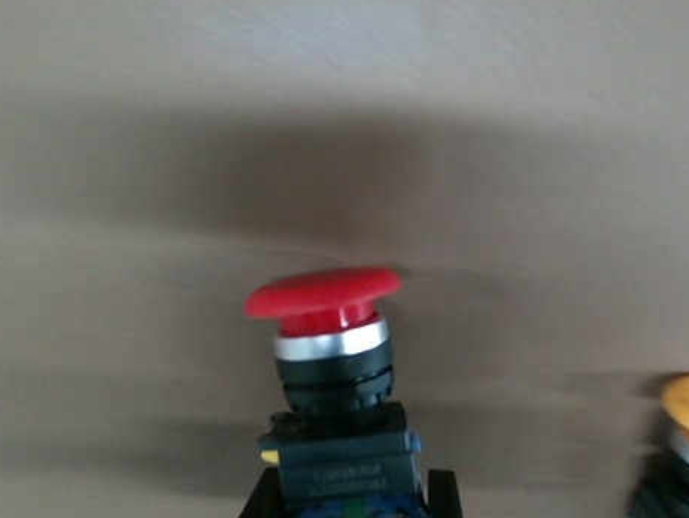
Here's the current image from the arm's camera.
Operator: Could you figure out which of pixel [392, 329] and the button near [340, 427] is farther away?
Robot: Pixel [392, 329], I'd say.
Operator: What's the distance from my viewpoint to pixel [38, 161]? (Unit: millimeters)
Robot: About 161 millimeters.
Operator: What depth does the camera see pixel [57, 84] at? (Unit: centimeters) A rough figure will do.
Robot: Estimated at 16 centimeters.
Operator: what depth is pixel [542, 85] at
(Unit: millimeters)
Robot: Roughly 151 millimeters from the viewpoint.
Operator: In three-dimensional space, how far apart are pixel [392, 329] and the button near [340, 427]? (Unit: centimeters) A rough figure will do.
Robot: They're about 4 centimeters apart.
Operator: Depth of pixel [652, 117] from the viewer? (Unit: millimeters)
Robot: I'd say 151 millimeters.
